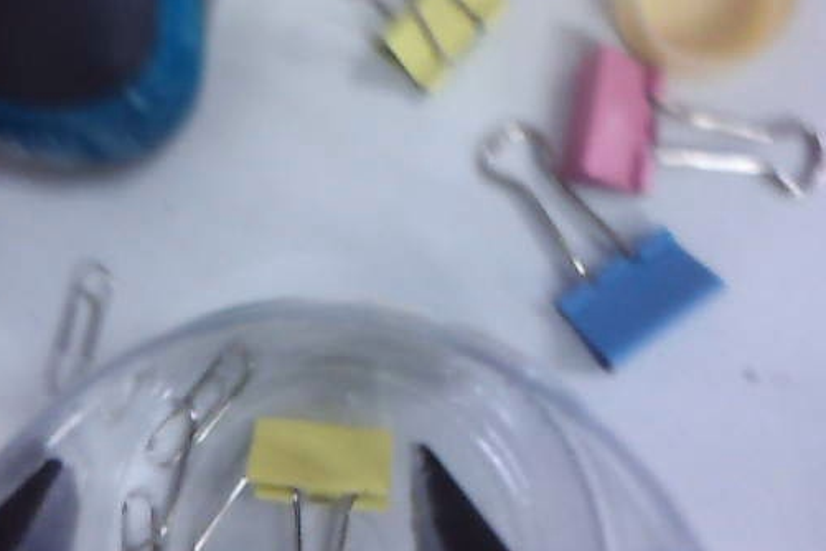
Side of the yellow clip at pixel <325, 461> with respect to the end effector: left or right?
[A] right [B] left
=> [A] right
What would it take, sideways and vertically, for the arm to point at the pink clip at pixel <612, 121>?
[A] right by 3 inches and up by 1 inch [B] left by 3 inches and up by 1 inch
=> [A] right by 3 inches and up by 1 inch
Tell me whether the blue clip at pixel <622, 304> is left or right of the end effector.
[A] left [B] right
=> [B] right
